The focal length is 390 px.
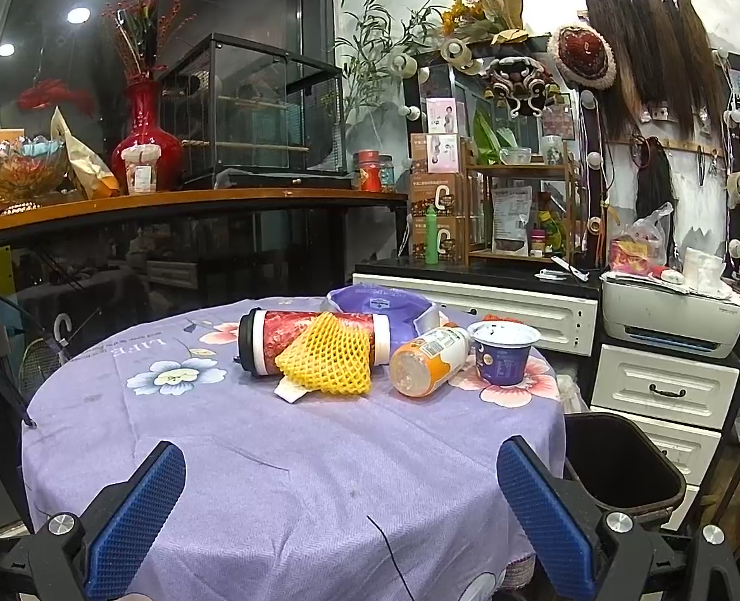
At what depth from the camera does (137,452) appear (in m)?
0.297

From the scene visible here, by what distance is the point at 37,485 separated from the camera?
233 mm

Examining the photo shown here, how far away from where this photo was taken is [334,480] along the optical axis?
0.278 m

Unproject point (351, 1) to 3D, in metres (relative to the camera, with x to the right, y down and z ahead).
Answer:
(-0.054, -1.406, 1.423)

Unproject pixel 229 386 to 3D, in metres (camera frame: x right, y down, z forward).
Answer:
(-0.173, 0.105, 0.449)

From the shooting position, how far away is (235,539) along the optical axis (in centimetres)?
20.8

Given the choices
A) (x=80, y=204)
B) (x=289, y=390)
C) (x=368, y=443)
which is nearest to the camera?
(x=368, y=443)

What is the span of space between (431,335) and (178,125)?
3.729ft

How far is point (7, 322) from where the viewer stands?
84.8 centimetres

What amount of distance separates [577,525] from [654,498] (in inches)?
26.65

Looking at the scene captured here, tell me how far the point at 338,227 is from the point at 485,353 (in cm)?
144.8

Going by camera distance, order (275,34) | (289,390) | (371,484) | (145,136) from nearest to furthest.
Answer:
(371,484) < (289,390) < (145,136) < (275,34)

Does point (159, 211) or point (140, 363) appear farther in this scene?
point (159, 211)

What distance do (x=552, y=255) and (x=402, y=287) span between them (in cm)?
49.4

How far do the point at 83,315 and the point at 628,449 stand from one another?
6.420 feet

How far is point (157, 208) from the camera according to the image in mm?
781

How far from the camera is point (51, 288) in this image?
1.270 m

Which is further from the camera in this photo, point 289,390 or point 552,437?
point 289,390

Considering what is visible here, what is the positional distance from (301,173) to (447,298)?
0.623 metres

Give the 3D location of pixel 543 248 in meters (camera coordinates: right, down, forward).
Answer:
(0.573, -0.177, 1.190)

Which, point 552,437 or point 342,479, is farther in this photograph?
point 552,437

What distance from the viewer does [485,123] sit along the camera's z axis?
1146 mm

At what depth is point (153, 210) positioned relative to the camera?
78.3cm
